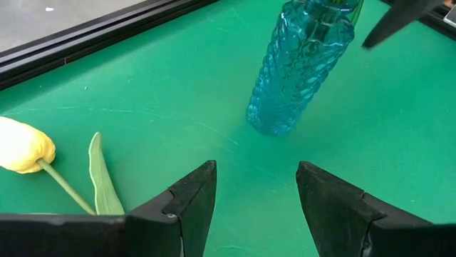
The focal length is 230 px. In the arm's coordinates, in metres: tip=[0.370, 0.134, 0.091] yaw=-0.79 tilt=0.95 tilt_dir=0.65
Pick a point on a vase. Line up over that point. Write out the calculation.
Vase: pixel (299, 65)
Spot straight below the gripper: (222, 217)
Offset right in the picture ~ 0.040 m
Offset up in the picture ~ 0.083 m
Picture right, in the arm's axes = (cos(yaw), sin(yaw)) = (cos(-0.79), sin(-0.79)) = (0.704, -0.710)
Picture up, in the arm's axes = (-sin(yaw), cos(yaw)) = (0.710, 0.704)
Move = offset right * picture right + offset up * picture up = 0.040 * (0.704, -0.710) + 0.083 * (0.710, 0.704) = (0.087, 0.030) m
Target = tip + move = (0.370, 0.134) + (0.087, 0.030) = (0.457, 0.164) m
Length of the move = sqrt(0.087**2 + 0.030**2) = 0.092 m
Lined up before moving (within 0.02 m)? 0.092 >= 0.02, so no
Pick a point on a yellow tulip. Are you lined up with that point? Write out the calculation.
Yellow tulip: pixel (21, 145)
Spot straight below the gripper: (222, 217)
Offset right in the picture ~ -0.147 m
Offset up in the picture ~ 0.035 m
Picture right, in the arm's axes = (cos(yaw), sin(yaw)) = (cos(-0.79), sin(-0.79)) = (0.704, -0.710)
Picture up, in the arm's axes = (-sin(yaw), cos(yaw)) = (0.710, 0.704)
Move = offset right * picture right + offset up * picture up = -0.147 * (0.704, -0.710) + 0.035 * (0.710, 0.704) = (-0.079, 0.129) m
Target = tip + move = (0.370, 0.134) + (-0.079, 0.129) = (0.291, 0.263) m
Length of the move = sqrt((-0.079)**2 + 0.129**2) = 0.151 m
Lined up (within 0.02 m)? 0.151 >= 0.02, so no
